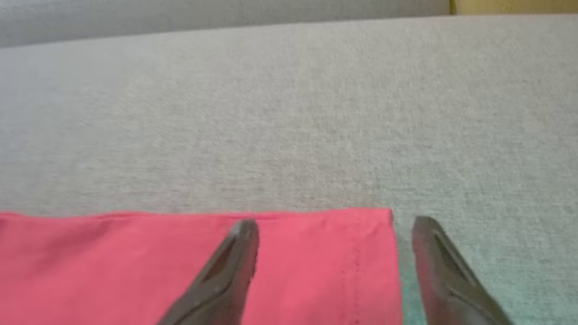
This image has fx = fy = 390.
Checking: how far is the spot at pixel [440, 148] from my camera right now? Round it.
Somewhere near 0.16 metres.

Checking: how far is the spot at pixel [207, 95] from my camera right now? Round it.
Somewhere near 0.21 metres.

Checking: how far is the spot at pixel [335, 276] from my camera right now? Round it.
Somewhere near 0.12 metres.

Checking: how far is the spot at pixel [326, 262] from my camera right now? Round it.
Somewhere near 0.13 metres.

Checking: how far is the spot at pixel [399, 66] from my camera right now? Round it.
Somewhere near 0.21 metres.

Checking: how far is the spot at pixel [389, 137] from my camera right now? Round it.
Somewhere near 0.17 metres.

